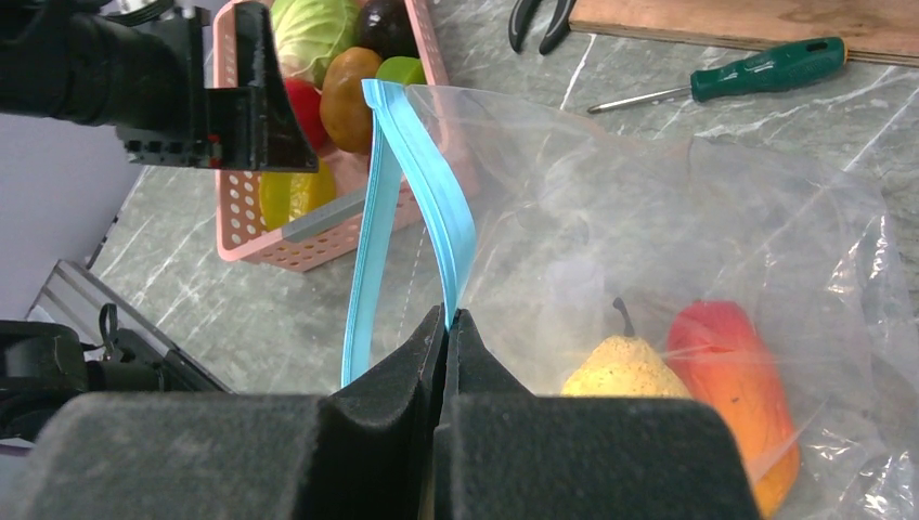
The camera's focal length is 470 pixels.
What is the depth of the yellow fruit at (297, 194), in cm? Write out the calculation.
True size ≈ 6.9 cm
Opposite edges: (259, 203), (335, 186)
Apparent size = √((335 − 259)² + (203 − 186)²) = 78 px
Distance = focal length × true size ÷ apparent size = 470 × 6.9 ÷ 78 = 41.6 cm
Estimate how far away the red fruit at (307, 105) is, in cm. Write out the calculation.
True size ≈ 6.3 cm
Opposite edges: (298, 79), (322, 145)
Apparent size = √((322 − 298)² + (145 − 79)²) = 70 px
Distance = focal length × true size ÷ apparent size = 470 × 6.3 ÷ 70 = 42.3 cm
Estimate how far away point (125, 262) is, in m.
0.563
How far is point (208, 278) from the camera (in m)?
0.492
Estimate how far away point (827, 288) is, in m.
0.272
